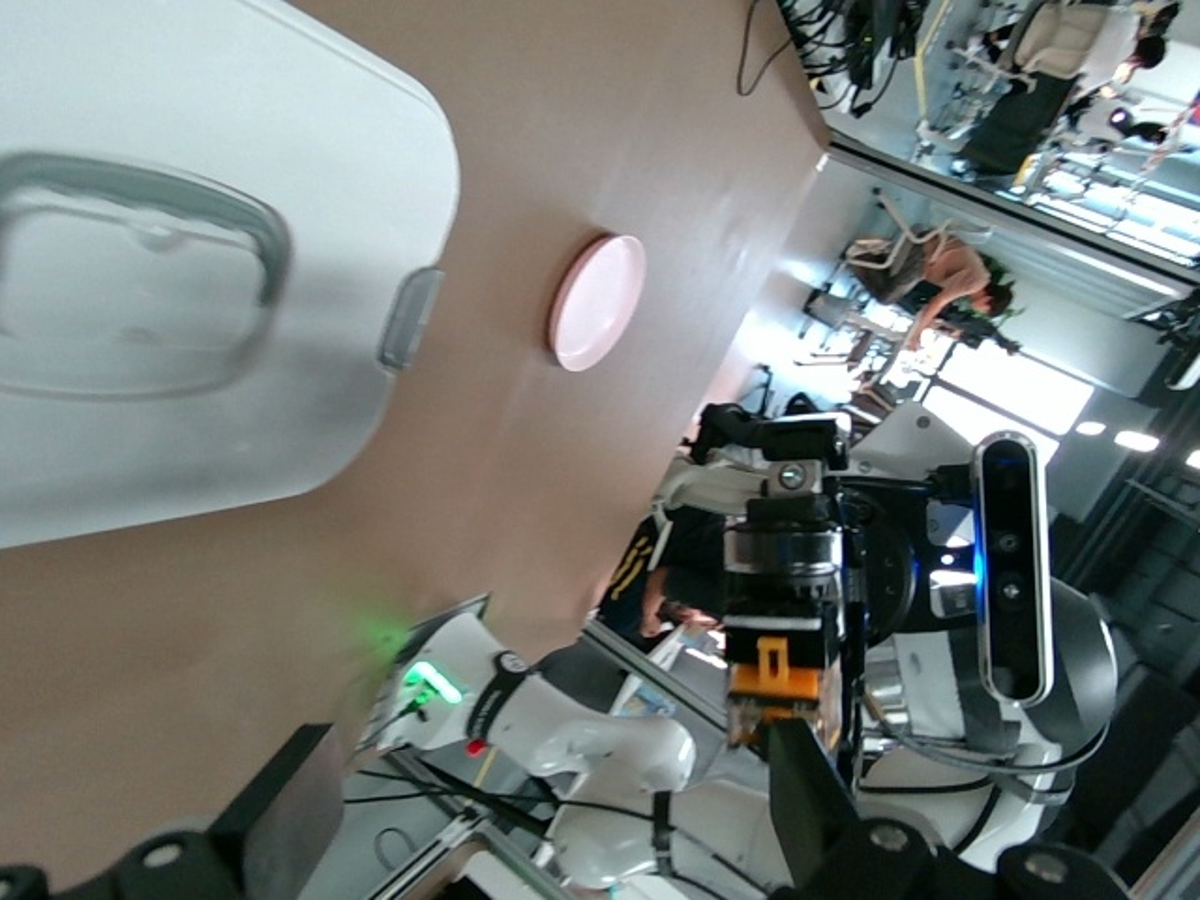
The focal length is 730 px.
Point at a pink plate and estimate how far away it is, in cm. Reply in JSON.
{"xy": [597, 299], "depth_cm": 91.1}
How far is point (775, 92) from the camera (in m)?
1.073
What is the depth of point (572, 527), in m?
1.281
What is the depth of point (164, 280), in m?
0.295
